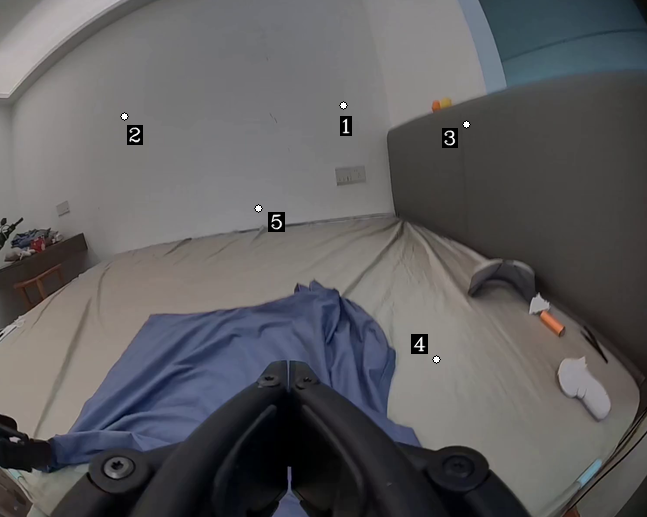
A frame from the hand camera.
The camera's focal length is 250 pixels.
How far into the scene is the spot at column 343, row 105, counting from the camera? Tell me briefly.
I'd estimate 126.1 centimeters.
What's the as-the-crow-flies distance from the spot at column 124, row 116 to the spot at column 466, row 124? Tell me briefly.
I'd say 185.3 centimeters.
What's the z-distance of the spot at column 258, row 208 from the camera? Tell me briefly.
Close to 140.7 centimeters.
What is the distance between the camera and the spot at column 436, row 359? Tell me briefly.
37.1 centimeters, roughly.
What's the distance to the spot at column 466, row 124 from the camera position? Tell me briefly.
The camera is 61.3 centimeters from the spot at column 466, row 124.
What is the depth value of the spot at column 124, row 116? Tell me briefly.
About 106.8 centimeters.
